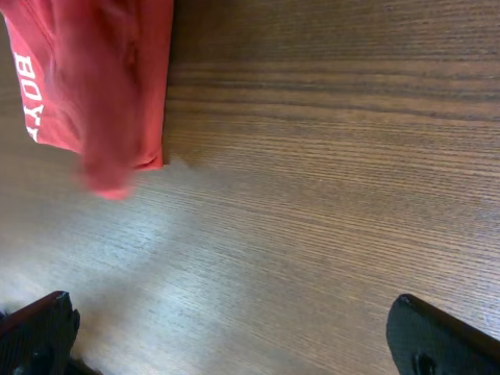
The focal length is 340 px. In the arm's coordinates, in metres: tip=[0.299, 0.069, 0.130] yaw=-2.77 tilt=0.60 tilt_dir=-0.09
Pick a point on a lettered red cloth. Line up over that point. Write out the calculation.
Lettered red cloth: at (90, 45)
Going straight down, the gripper lands at: (348, 209)
Gap right in the image: about -0.169 m
Gap up in the image: about 0.107 m
Image right, in the arm's axes = (cos(yaw), sin(yaw)) = (cos(-2.77), sin(-2.77)) = (-0.932, -0.363)
Image up, in the arm's axes = (-sin(yaw), cos(yaw)) = (0.363, -0.932)
Move = gap right * image right + gap up * image up = -0.169 * (-0.932, -0.363) + 0.107 * (0.363, -0.932) = (0.196, -0.038) m
New position = tip + move = (0.299, 0.069) + (0.196, -0.038) = (0.495, 0.031) m
Distance to move = sqrt(0.196^2 + (-0.038)^2) = 0.200 m
Lined up to begin with (within 0.02 m)? 0.200 >= 0.02, so no
